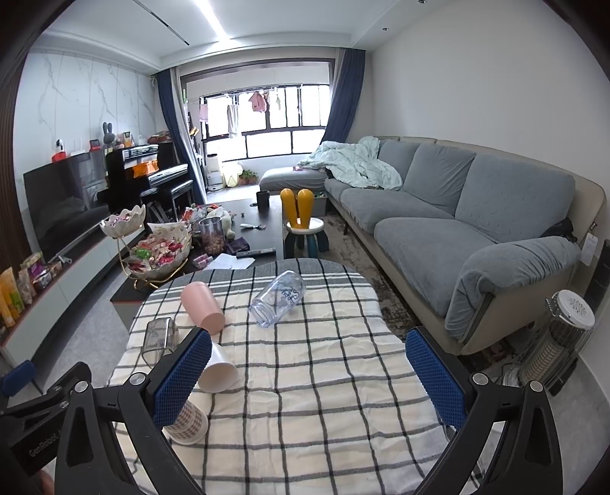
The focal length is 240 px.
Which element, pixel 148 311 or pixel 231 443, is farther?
pixel 148 311

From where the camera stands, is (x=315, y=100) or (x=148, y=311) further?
(x=315, y=100)

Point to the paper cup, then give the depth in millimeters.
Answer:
(189, 423), 227 millimeters

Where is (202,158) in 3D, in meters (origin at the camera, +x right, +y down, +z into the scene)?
(-2.083, -2.047, 3.974)

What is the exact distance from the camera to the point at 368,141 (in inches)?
100.68

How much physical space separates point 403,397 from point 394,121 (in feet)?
9.905

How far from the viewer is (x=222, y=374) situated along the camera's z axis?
1.019 feet

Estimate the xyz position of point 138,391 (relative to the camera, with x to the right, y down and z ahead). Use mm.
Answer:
(-58, 44, 55)

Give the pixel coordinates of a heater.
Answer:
(561, 343)

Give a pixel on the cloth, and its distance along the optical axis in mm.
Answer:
(324, 400), 308 mm

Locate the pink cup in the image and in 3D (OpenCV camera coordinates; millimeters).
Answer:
(202, 307), at (-204, 87, 417)

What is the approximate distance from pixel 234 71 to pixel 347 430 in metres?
4.120

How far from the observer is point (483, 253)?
0.492m

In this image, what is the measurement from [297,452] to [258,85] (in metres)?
4.557

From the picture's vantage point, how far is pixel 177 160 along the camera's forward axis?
2.933m

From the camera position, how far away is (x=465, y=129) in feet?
4.336

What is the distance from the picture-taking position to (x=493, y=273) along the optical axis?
0.441m

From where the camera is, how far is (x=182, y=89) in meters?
2.488

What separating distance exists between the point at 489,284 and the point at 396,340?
299 millimetres

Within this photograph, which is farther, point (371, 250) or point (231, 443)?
point (371, 250)

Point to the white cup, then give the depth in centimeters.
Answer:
(217, 371), 30.4 centimeters

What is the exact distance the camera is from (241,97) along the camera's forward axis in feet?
11.520

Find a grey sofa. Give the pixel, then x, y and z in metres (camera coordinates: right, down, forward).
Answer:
(477,229), at (0.945, -0.185, 1.061)
